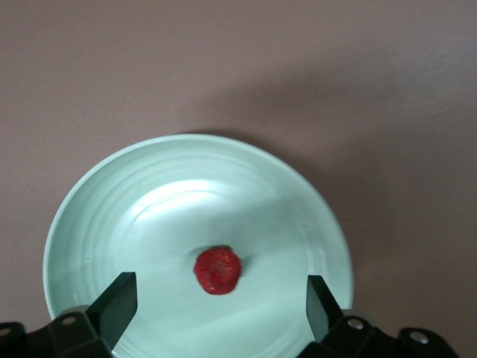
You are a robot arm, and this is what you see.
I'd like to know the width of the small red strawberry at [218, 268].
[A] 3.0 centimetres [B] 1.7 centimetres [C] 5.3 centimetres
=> A
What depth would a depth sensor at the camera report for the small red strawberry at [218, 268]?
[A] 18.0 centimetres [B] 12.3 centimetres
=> A
